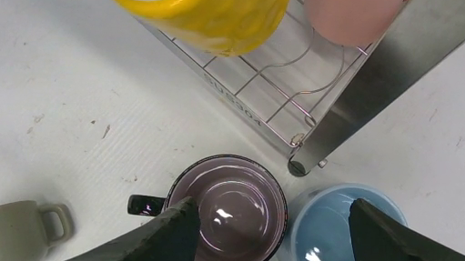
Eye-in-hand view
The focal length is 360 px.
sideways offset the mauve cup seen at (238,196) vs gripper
Left by 3.5 centimetres.
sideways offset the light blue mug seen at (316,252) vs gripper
Right by 3.2 centimetres.
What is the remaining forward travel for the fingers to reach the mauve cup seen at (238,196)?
10.2 centimetres.
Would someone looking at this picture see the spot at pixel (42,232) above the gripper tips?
No.
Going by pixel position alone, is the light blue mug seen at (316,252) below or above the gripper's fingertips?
Below.
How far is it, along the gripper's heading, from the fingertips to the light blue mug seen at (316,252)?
4.4 centimetres.
